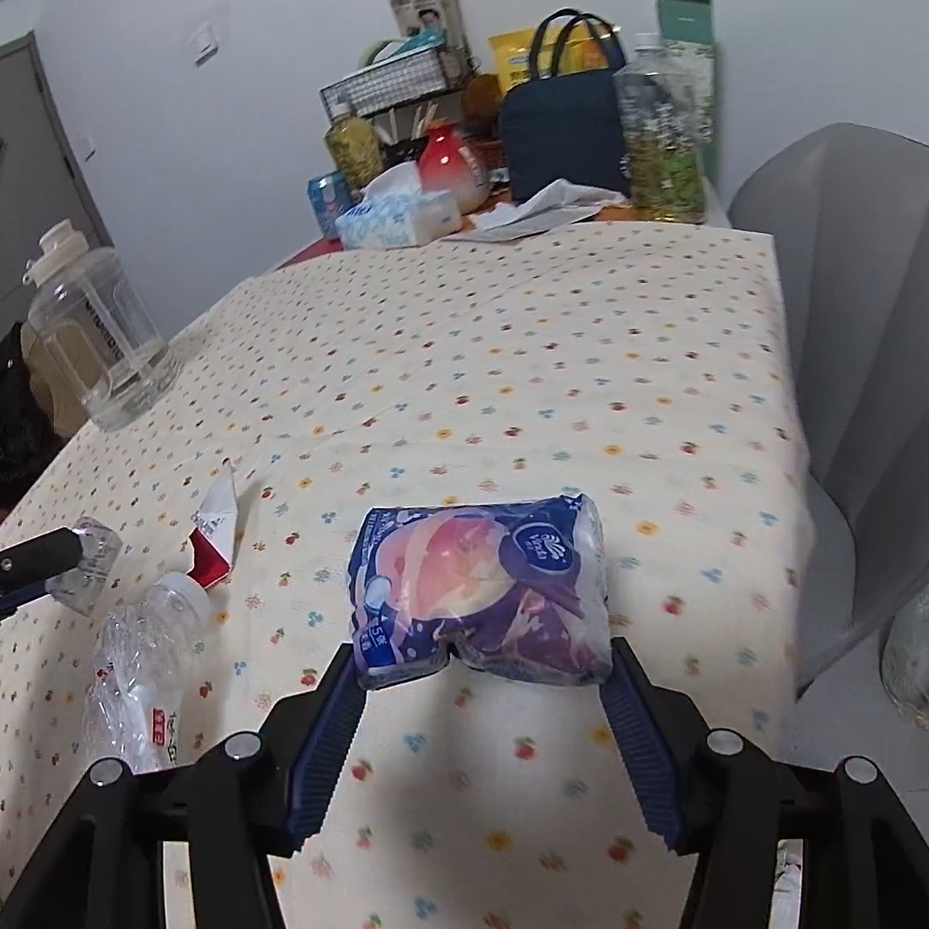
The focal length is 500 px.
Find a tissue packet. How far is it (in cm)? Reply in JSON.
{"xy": [500, 585], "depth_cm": 11.0}
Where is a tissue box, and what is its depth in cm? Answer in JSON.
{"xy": [392, 221], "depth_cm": 48.8}
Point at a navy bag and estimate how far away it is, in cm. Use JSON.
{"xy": [558, 127], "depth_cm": 45.5}
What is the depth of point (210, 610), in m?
0.215
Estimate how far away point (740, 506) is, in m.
0.192
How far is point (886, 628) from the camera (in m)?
0.741
